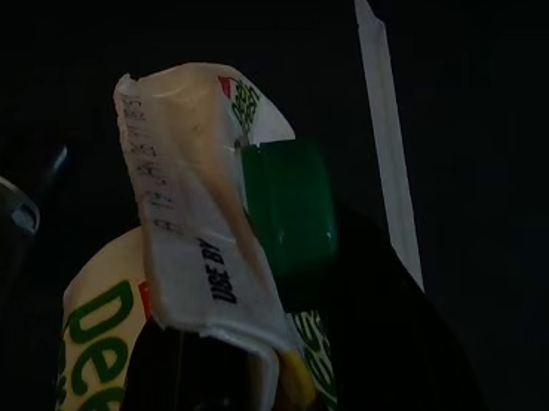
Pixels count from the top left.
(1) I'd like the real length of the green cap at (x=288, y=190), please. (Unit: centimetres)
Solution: Roughly 2.4 cm.
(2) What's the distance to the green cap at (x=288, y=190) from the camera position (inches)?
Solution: Roughly 3.1 in.
